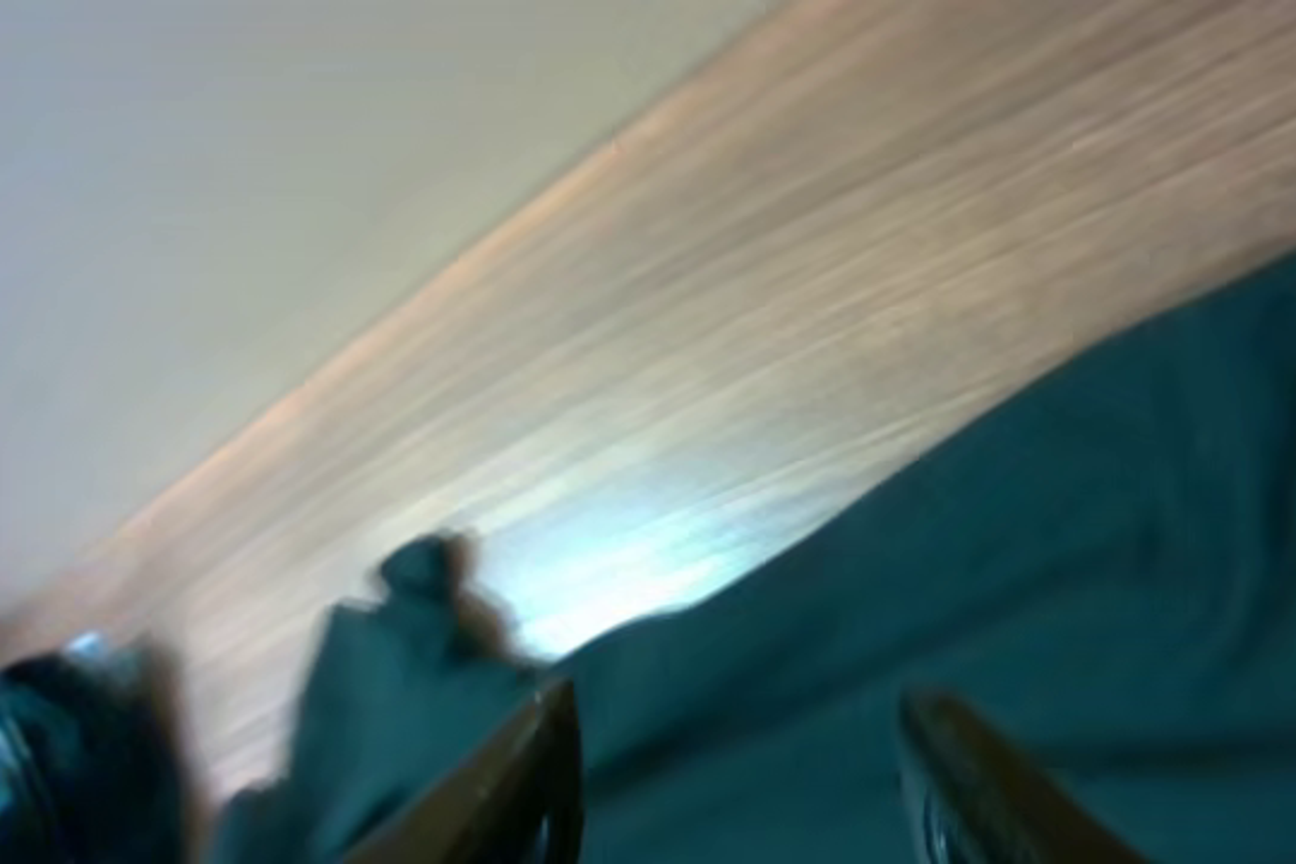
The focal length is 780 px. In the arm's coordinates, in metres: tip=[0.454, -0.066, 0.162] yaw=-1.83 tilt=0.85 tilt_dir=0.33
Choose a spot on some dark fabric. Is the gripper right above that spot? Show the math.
Dark fabric: at (1194, 562)
Where the gripper would land: (1060, 663)
Gap right in the image ≈ 0.039 m
Gap up in the image ≈ 0.029 m
Image right, in the arm's axes = (cos(yaw), sin(yaw)) = (cos(-1.83), sin(-1.83)) = (-0.256, -0.967)
Image up, in the arm's axes = (-sin(yaw), cos(yaw)) = (0.967, -0.256)
Move = gap right · image right + gap up · image up = 0.039 · (-0.256, -0.967) + 0.029 · (0.967, -0.256) = (0.018, -0.045) m
New position = tip + move = (0.454, -0.066) + (0.018, -0.045) = (0.472, -0.111) m
Length of the move = √(0.018² + (-0.045)²) = 0.048 m
Lined up (within 0.02 m)? 0.048 ≥ 0.02, so no
